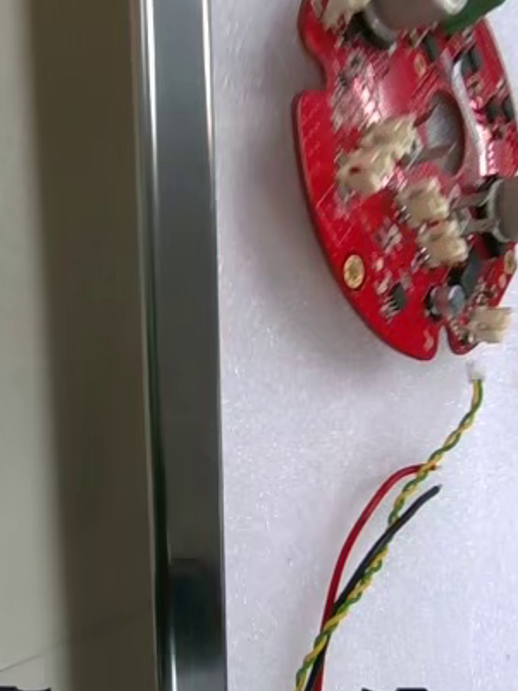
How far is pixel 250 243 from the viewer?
0.482ft

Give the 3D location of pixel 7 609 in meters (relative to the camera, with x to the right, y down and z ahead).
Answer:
(-0.046, 0.048, 0.119)

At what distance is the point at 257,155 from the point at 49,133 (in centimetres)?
4.6

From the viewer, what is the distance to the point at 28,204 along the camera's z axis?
0.116 meters

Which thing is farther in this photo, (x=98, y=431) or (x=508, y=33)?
(x=508, y=33)

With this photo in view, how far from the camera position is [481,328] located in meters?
0.176

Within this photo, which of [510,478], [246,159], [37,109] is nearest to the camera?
[37,109]

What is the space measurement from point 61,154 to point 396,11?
0.244 ft

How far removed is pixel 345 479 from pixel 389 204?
6.8 centimetres

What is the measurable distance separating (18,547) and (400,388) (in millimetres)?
106

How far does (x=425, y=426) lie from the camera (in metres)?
0.191

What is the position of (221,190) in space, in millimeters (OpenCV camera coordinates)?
(-8, -32, 141)

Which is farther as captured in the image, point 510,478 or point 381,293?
point 510,478

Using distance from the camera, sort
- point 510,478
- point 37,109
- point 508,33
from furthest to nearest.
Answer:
point 510,478 > point 508,33 > point 37,109

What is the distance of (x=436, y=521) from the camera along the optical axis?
0.199 meters

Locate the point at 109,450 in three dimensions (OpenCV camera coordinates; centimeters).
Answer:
(-2.9, 2.0, 13.0)

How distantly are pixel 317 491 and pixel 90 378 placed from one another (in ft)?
0.224

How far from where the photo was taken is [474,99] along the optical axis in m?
0.177

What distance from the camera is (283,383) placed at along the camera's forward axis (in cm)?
15.7

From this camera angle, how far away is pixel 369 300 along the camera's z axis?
152mm

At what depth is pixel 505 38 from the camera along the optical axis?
197 mm
